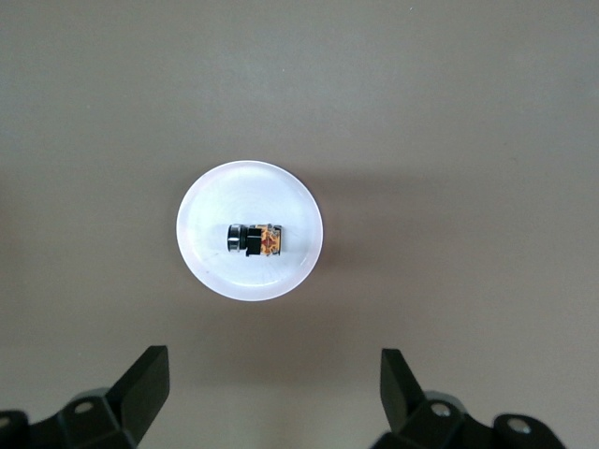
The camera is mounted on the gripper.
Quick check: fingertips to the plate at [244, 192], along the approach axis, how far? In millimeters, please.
308 mm.

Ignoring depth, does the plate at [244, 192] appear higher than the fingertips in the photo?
Yes.

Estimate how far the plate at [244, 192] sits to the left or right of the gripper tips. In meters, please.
My estimate is 0.059 m to the left.

